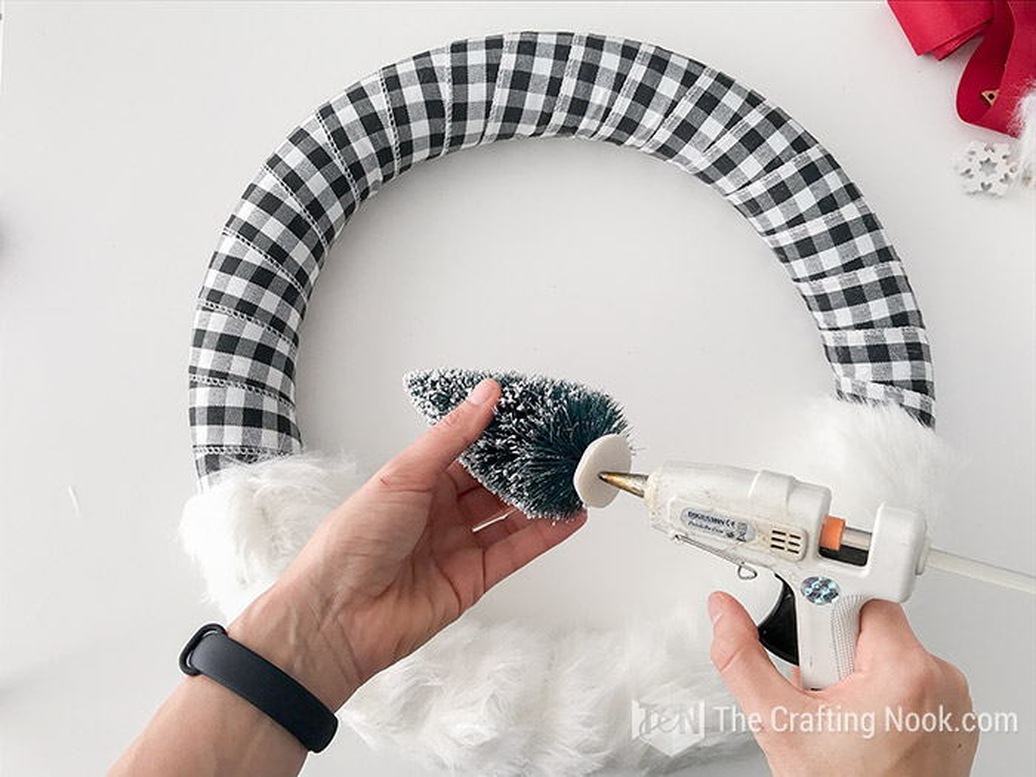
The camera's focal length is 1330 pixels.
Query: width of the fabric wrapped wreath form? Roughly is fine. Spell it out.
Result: thirty-seven centimetres
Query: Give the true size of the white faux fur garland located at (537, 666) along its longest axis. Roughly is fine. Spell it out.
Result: thirty-four centimetres
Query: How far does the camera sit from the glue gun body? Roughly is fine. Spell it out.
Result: fifty-two centimetres
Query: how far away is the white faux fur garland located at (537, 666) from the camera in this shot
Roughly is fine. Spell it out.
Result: sixty-five centimetres
